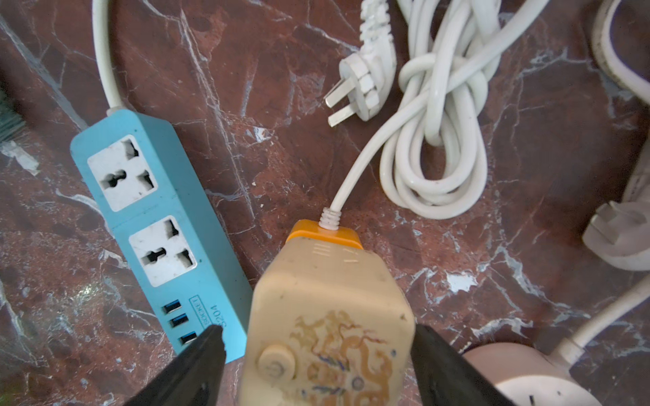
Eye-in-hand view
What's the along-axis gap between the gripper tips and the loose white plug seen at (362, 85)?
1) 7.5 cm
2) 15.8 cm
1) 7.5 cm
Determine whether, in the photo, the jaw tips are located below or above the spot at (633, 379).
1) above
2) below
1) above
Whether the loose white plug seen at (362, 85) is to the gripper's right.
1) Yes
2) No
1) Yes
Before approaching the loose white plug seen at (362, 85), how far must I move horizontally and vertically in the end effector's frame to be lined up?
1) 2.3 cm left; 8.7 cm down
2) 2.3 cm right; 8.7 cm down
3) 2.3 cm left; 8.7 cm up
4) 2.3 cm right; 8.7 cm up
4) 2.3 cm right; 8.7 cm up
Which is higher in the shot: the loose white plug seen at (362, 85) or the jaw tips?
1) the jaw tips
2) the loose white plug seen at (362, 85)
2) the loose white plug seen at (362, 85)
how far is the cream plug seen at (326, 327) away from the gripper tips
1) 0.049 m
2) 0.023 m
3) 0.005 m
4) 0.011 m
2) 0.023 m
